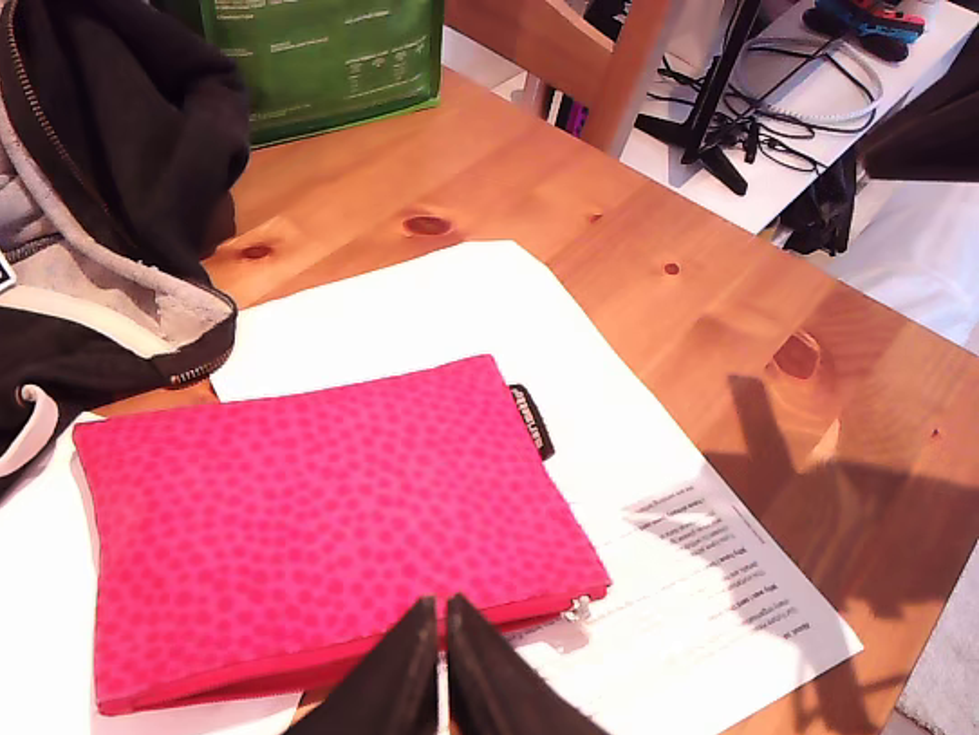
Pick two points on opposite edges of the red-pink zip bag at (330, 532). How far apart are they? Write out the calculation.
True size ≈ 19.2 cm
Edge pixels: (100, 572), (558, 494)
Apparent size = √((558 - 100)² + (572 - 494)²) = 465 px
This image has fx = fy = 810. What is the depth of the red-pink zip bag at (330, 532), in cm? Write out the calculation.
Distance from the camera = focal length × true size / apparent size = 810 × 19.2 / 465 = 33.4 cm
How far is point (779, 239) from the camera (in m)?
1.38
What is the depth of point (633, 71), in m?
0.62
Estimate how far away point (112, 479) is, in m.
0.34
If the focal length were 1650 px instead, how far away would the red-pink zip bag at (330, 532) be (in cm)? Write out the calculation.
Distance from the camera = focal length × true size / apparent size = 1650 × 19.2 / 465 = 68.1 cm
